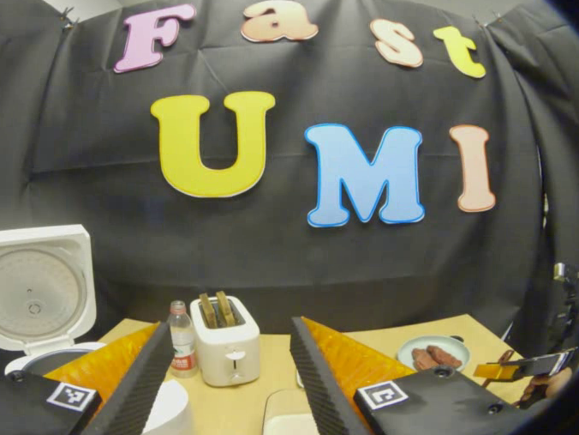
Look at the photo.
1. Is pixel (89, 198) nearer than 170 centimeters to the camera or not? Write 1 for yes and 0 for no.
1
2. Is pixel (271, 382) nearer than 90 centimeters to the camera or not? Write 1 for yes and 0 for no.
1
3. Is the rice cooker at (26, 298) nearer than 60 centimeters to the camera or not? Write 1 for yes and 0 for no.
1
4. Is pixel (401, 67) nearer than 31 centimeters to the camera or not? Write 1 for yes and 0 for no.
0
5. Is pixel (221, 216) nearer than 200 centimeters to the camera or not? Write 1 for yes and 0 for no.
1
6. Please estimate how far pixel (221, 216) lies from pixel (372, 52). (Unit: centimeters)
79.4 centimeters
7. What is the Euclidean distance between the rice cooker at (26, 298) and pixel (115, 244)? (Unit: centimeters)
45.7 centimeters
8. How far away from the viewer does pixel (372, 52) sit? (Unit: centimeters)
73.9 centimeters
